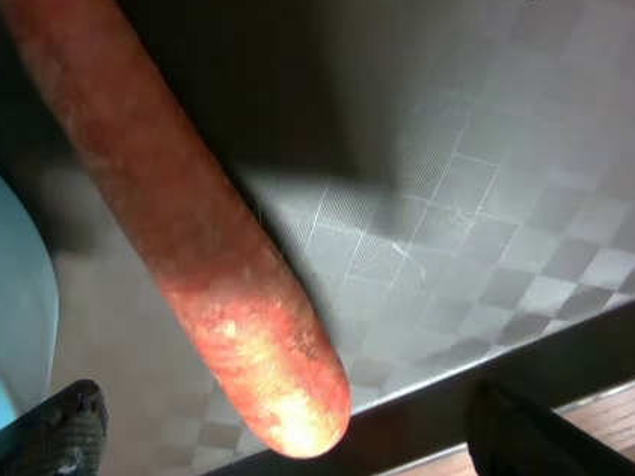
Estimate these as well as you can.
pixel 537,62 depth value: 4 inches
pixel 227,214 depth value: 4 inches
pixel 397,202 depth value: 5 inches
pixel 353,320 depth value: 5 inches
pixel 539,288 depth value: 5 inches
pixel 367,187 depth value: 4 inches
